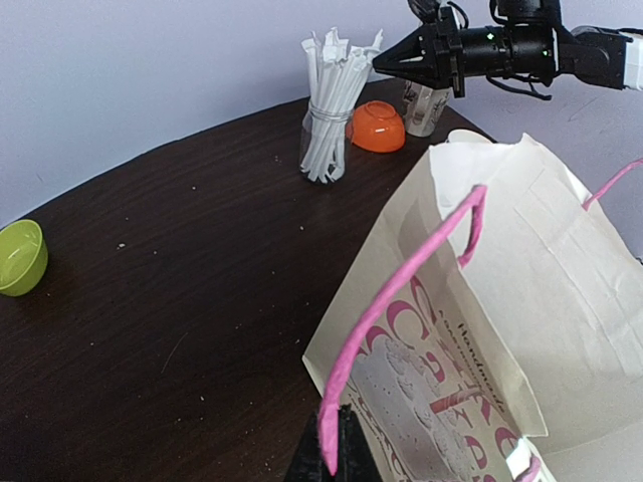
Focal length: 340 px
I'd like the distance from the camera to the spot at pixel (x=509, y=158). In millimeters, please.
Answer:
Close to 193 millimeters.
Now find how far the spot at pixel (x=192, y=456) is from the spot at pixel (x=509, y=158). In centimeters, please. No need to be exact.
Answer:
About 37 centimeters.
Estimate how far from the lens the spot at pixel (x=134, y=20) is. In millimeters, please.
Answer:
I'd estimate 351 millimeters.
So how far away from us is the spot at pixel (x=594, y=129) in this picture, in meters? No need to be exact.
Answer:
The camera is 0.52 meters from the spot at pixel (x=594, y=129).
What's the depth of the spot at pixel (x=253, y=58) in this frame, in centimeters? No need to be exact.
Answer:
Roughly 53 centimeters.
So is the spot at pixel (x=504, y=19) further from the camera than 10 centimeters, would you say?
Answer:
yes
